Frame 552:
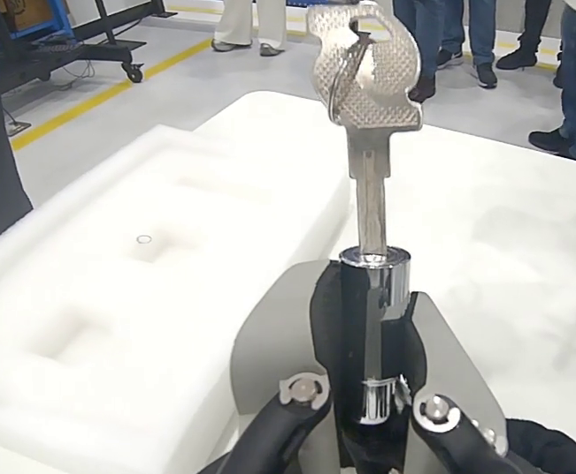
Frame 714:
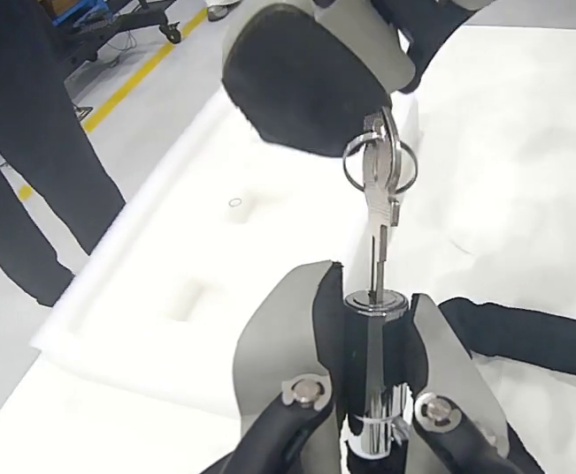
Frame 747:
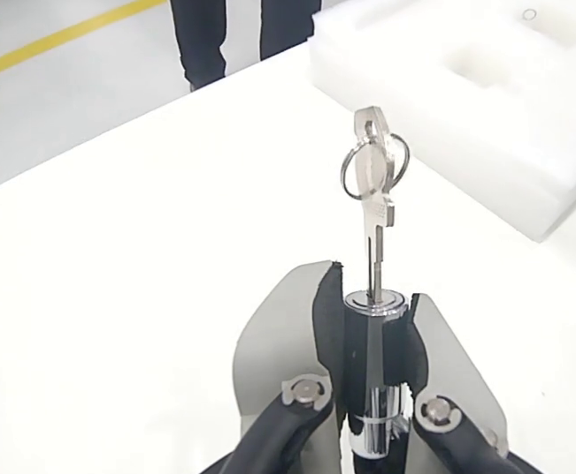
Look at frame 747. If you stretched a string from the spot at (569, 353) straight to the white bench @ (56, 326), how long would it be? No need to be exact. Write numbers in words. twenty-six centimetres
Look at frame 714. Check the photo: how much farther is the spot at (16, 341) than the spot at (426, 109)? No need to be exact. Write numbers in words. ninety-four centimetres
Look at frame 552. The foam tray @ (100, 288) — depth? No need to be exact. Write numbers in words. thirty-one centimetres
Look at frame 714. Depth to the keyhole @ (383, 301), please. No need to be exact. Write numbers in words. eleven centimetres
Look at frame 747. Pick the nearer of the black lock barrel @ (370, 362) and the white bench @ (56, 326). the black lock barrel
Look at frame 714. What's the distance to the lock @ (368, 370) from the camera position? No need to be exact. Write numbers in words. eleven centimetres
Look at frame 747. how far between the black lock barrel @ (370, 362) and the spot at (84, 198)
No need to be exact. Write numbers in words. twenty-three centimetres
